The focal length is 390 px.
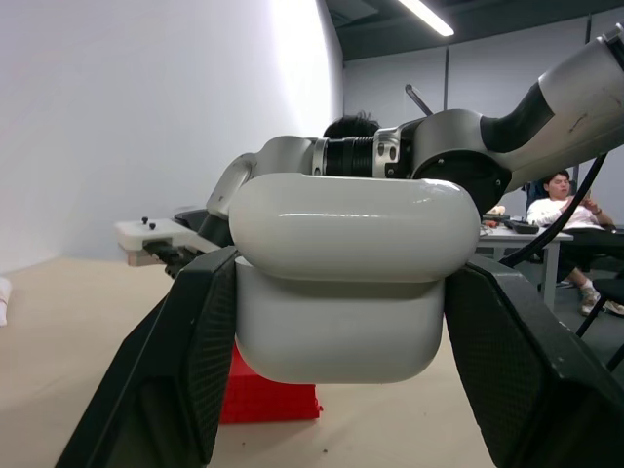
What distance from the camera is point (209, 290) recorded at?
0.073 meters

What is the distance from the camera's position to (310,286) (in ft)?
0.286

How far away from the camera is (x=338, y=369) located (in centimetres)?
8.8

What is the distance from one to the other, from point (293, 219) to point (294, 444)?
0.234 metres

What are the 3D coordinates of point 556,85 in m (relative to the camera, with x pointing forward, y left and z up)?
(0.245, -0.161, 0.098)

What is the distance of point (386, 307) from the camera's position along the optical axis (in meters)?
0.088

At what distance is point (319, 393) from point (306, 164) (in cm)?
19.0

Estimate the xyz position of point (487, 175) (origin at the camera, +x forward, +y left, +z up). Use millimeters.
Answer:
(263, -124, 42)

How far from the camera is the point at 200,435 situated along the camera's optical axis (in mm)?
66

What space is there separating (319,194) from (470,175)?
0.214 metres

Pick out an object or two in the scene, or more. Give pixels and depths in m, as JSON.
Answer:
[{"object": "closed white case", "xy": [341, 277], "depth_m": 0.081}]

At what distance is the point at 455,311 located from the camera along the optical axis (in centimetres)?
9.2

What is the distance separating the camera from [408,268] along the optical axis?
0.079 m

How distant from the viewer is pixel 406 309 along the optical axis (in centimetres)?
8.8

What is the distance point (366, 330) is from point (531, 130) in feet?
0.763

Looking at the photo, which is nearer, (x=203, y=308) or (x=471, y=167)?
(x=203, y=308)

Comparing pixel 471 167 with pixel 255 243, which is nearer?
pixel 255 243
